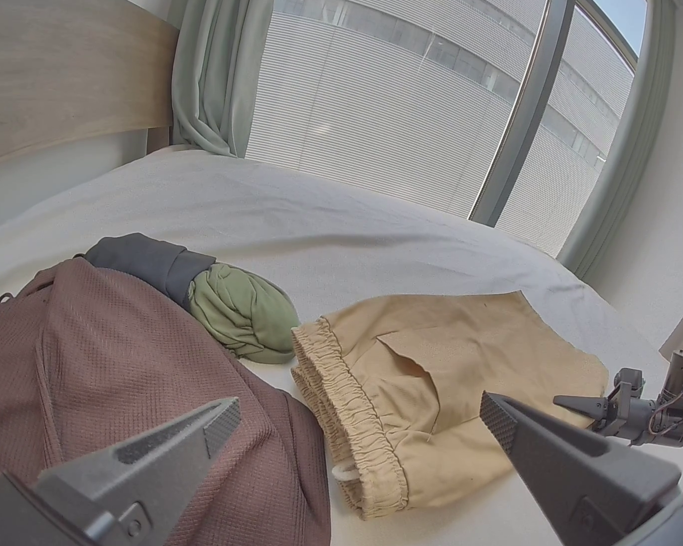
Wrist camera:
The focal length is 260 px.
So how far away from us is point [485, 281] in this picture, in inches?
It's roughly 21.5 in from the lens.
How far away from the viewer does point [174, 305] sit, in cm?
Roughly 20.1 cm.
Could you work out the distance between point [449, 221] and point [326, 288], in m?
Roughly 0.871 m.
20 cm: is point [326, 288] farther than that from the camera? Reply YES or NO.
YES
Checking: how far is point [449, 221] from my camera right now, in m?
Maybe 1.042 m.
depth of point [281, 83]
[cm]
95.3 cm or so.
